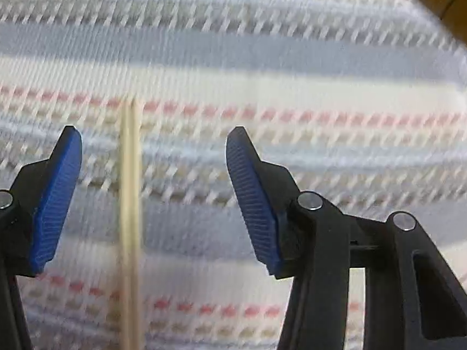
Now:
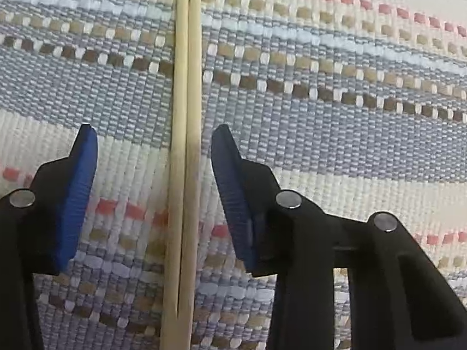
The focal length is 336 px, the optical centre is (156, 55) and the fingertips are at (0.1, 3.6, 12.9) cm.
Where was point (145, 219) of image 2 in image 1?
[105, 296]
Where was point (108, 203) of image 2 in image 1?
[77, 284]
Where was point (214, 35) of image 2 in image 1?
[151, 160]
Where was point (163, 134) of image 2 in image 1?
[113, 237]
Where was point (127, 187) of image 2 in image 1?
[90, 274]
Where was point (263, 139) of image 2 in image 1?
[190, 239]
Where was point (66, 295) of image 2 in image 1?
[51, 348]
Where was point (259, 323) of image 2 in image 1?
out of view
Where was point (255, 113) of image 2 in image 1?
[184, 219]
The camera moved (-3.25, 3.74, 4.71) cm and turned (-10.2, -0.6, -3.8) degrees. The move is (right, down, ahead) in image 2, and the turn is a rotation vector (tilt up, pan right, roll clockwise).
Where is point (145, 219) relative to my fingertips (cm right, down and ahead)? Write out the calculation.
In image 1: (105, 296)
Lens distortion: too large to triangulate
Estimated depth ≈ 13.6 cm
Right of the camera ≈ -0.5 cm
Down from the camera ≈ 7.3 cm
From the fingertips = (right, down, depth) - fingertips = (-0.5, 7.3, 13.6) - (0.1, 3.6, 12.9) = (-0.6, 3.7, 0.7) cm
Between the fingers? no
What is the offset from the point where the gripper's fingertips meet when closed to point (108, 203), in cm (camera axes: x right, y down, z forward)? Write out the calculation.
In image 1: (77, 284)
Lens distortion: too large to triangulate
Estimated depth ≈ 14.0 cm
Right of the camera ≈ -2.2 cm
Down from the camera ≈ 6.7 cm
From the fingertips = (right, down, depth) - fingertips = (-2.2, 6.7, 14.0) - (0.1, 3.6, 12.9) = (-2.3, 3.1, 1.1) cm
Between the fingers? no
